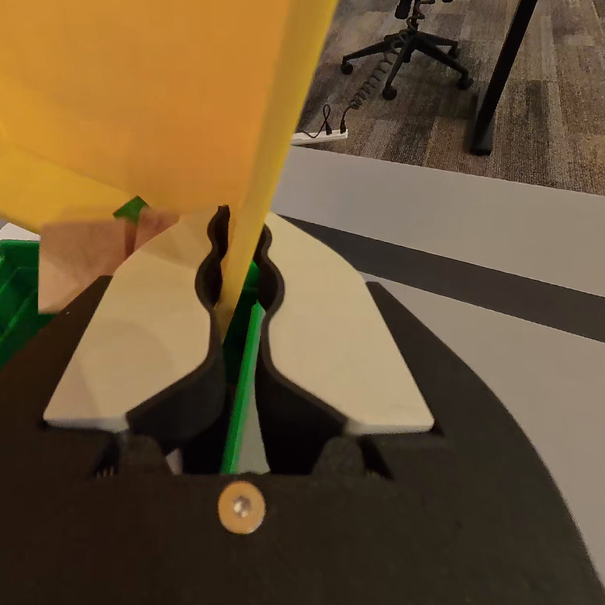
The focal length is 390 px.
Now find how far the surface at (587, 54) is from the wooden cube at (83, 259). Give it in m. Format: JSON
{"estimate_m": 2.950}
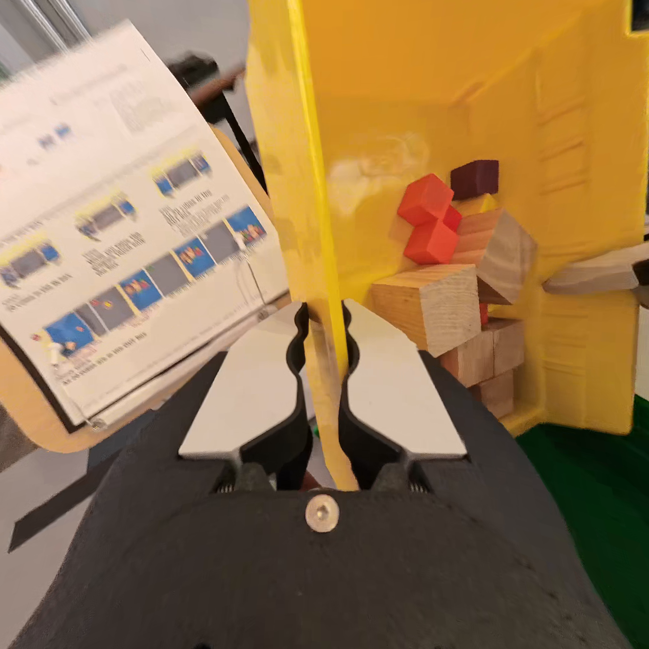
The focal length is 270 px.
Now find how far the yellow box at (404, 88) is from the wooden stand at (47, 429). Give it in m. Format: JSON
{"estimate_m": 0.437}
